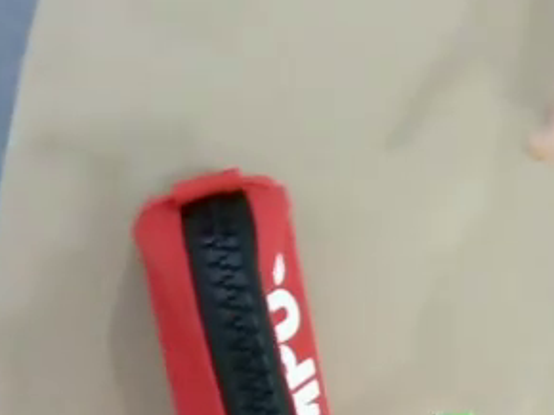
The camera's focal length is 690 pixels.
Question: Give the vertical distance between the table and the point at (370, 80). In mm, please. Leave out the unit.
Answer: 0

